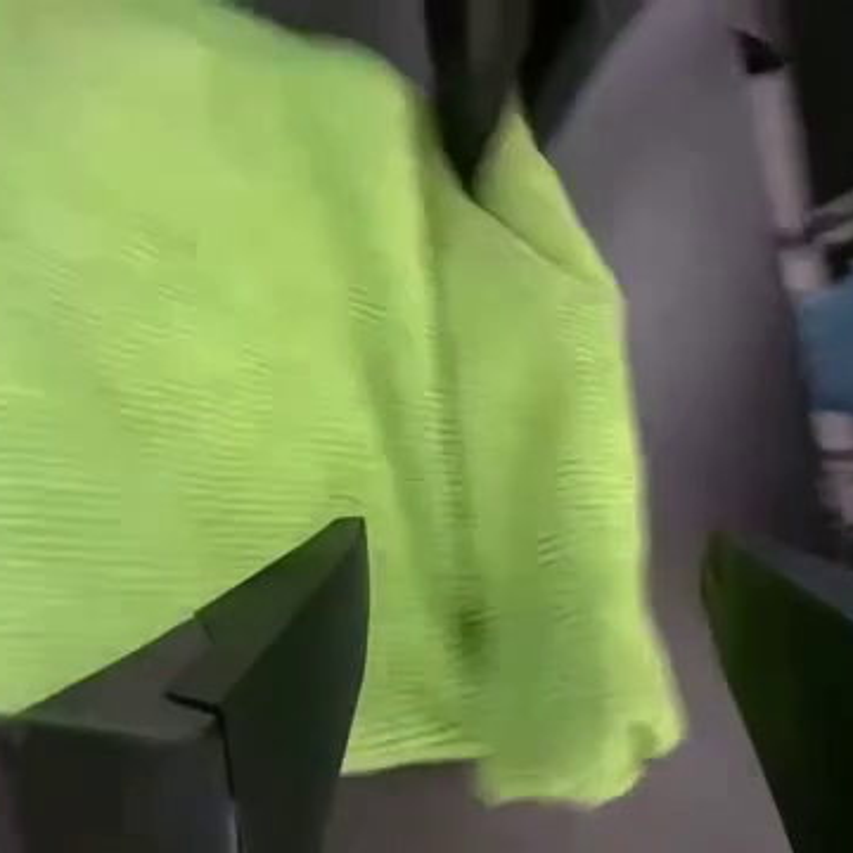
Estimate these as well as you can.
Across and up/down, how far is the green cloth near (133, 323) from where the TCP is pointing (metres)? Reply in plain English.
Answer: In the plane normal to the approach direction, the tool must move to align with the green cloth near (133, 323) by 0.07 m to the left and 0.03 m up.
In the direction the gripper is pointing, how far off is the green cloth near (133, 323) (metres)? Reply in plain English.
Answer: The forward distance from the fingertips along the gripper's axis to the green cloth near (133, 323) is 0.04 m.
